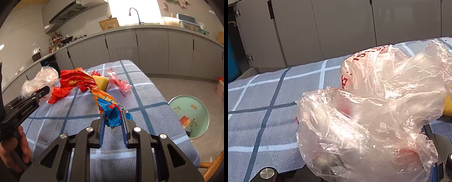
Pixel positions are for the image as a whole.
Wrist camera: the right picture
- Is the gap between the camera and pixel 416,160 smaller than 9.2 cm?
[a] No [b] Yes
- [b] Yes
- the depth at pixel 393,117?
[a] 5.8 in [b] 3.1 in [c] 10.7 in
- [b] 3.1 in
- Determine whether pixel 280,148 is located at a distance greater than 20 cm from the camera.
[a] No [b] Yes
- [b] Yes
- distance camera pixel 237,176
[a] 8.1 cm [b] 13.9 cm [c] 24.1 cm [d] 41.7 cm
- [c] 24.1 cm
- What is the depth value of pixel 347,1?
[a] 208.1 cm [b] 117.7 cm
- [b] 117.7 cm
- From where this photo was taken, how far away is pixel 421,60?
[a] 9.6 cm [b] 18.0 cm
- [a] 9.6 cm
